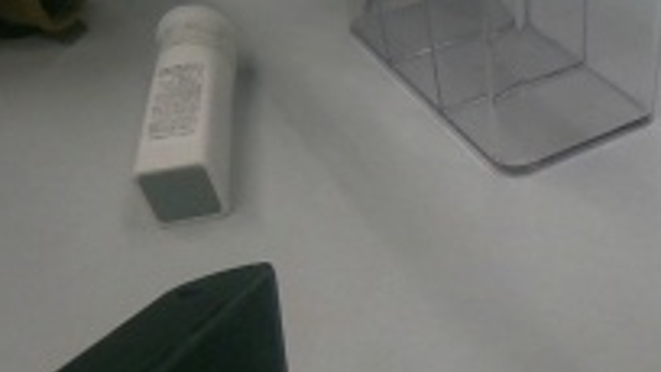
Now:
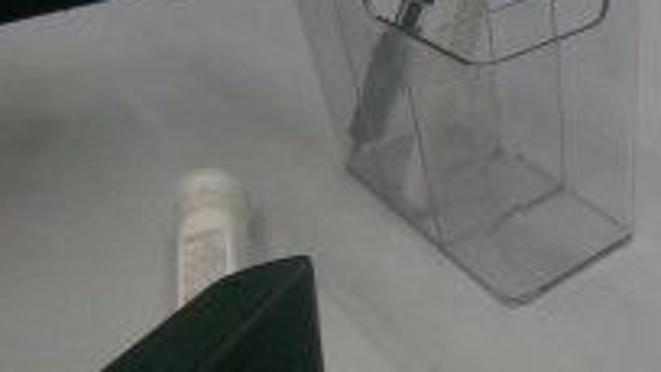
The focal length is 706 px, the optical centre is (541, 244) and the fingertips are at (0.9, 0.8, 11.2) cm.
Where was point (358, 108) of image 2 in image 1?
out of view
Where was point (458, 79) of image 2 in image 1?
out of view
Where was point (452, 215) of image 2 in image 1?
[454, 79]
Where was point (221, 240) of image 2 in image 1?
[200, 74]
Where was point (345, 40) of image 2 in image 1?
out of view
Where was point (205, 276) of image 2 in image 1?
[175, 106]
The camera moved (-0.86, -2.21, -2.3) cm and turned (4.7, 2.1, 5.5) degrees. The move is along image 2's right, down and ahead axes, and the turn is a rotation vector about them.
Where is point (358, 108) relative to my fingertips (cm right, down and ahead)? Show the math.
Match in image 1: out of view, so can't triangulate
Depth ≈ 25.7 cm
Right of the camera = (x - centre x) · depth / focal length = (358 - 541) · 25.7 / 706 = -6.7 cm
Down from the camera = (y - centre y) · depth / focal length = (108 - 244) · 25.7 / 706 = -5.0 cm
From the fingertips = (right, down, depth) - fingertips = (-6.7, -5.0, 25.7) - (0.9, 0.8, 11.2) = (-7.6, -5.8, 14.5) cm
Would the fingertips close on that exact spot? no
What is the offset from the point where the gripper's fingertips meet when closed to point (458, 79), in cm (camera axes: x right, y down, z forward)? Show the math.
Match in image 1: out of view, so can't triangulate
Depth ≈ 18.5 cm
Right of the camera = (x - centre x) · depth / focal length = (458 - 541) · 18.5 / 706 = -2.2 cm
Down from the camera = (y - centre y) · depth / focal length = (79 - 244) · 18.5 / 706 = -4.3 cm
From the fingertips = (right, down, depth) - fingertips = (-2.2, -4.3, 18.5) - (0.9, 0.8, 11.2) = (-3.1, -5.1, 7.3) cm
Would the fingertips close on that exact spot? no
